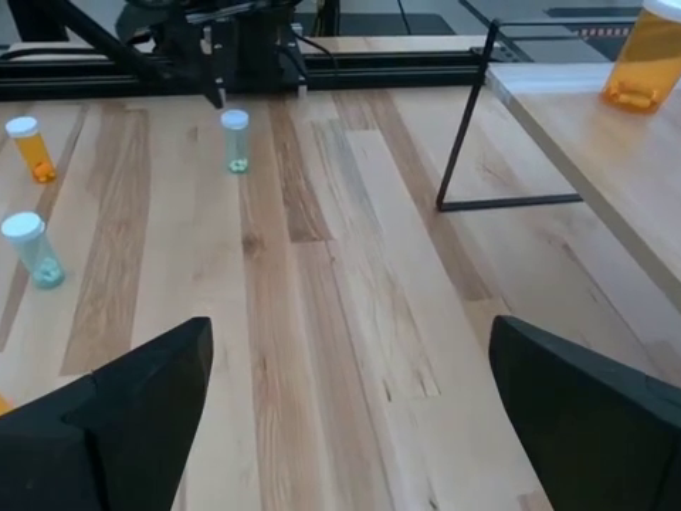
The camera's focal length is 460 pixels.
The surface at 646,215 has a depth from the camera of 251 millimeters.
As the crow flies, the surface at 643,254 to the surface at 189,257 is 326 millimeters.
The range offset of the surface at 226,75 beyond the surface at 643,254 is 356 millimeters.
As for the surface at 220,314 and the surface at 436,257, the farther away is the surface at 436,257.
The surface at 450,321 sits 375 millimeters from the camera.
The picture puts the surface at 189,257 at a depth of 397 millimeters.
